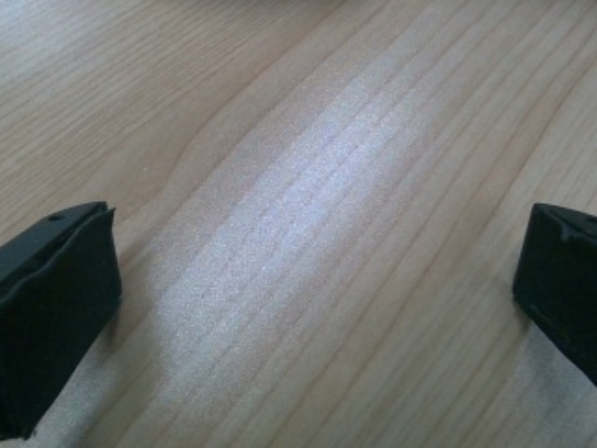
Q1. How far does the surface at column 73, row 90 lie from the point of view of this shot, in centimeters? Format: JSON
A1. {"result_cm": 11.8}

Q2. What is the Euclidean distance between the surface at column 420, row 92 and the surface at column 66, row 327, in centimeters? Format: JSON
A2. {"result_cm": 10.9}

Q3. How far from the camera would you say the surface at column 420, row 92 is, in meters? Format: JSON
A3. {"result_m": 0.121}

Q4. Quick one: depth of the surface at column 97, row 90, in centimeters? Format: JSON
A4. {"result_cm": 11.8}

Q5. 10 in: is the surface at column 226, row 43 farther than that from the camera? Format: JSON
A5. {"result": false}

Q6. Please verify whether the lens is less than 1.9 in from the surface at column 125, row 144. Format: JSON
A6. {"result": false}

